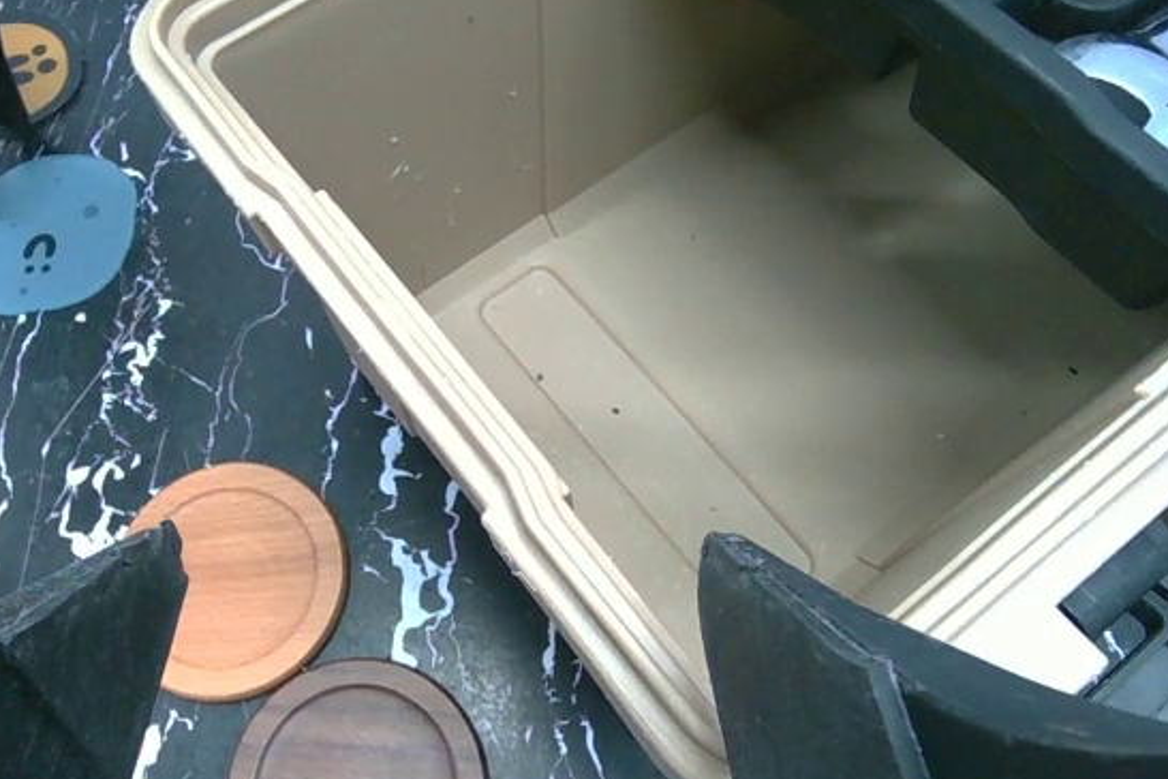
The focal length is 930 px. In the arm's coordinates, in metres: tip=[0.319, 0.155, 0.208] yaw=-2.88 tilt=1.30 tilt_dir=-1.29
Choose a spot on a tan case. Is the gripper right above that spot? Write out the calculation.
Tan case: at (709, 317)
Spot straight below the gripper: (506, 721)
Offset right in the picture ≈ 0.087 m
Offset up in the picture ≈ 0.155 m
Picture right, in the arm's axes = (cos(yaw), sin(yaw)) = (cos(-2.88), sin(-2.88)) = (-0.966, -0.259)
Picture up, in the arm's axes = (-sin(yaw), cos(yaw)) = (0.259, -0.966)
Move = offset right × picture right + offset up × picture up = 0.087 × (-0.966, -0.259) + 0.155 × (0.259, -0.966) = (-0.044, -0.172) m
New position = tip + move = (0.319, 0.155) + (-0.044, -0.172) = (0.275, -0.017) m
Distance to move = √((-0.044)² + (-0.172)²) = 0.178 m
Lined up (within 0.02 m)? 0.178 ≥ 0.02, so no
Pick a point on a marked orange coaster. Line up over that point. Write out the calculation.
Marked orange coaster: at (255, 521)
Spot straight below the gripper: (506, 721)
Offset right in the picture ≈ -0.093 m
Offset up in the picture ≈ 0.075 m
Picture right, in the arm's axes = (cos(yaw), sin(yaw)) = (cos(-2.88), sin(-2.88)) = (-0.966, -0.259)
Picture up, in the arm's axes = (-sin(yaw), cos(yaw)) = (0.259, -0.966)
Move = offset right × picture right + offset up × picture up = -0.093 × (-0.966, -0.259) + 0.075 × (0.259, -0.966) = (0.109, -0.048) m
New position = tip + move = (0.319, 0.155) + (0.109, -0.048) = (0.428, 0.107) m
Distance to move = √(0.109² + (-0.048)²) = 0.119 m
Lined up before the move (within 0.02 m)? 0.119 ≥ 0.02, so no
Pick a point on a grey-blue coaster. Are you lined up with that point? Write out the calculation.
Grey-blue coaster: at (41, 247)
Spot straight below the gripper: (506, 721)
Offset right in the picture ≈ -0.203 m
Offset up in the picture ≈ 0.209 m
Picture right, in the arm's axes = (cos(yaw), sin(yaw)) = (cos(-2.88), sin(-2.88)) = (-0.966, -0.259)
Picture up, in the arm's axes = (-sin(yaw), cos(yaw)) = (0.259, -0.966)
Move = offset right × picture right + offset up × picture up = -0.203 × (-0.966, -0.259) + 0.209 × (0.259, -0.966) = (0.250, -0.149) m
New position = tip + move = (0.319, 0.155) + (0.250, -0.149) = (0.569, 0.006) m
Distance to move = √(0.250² + (-0.149)²) = 0.291 m
Lined up (within 0.02 m)? 0.291 ≥ 0.02, so no
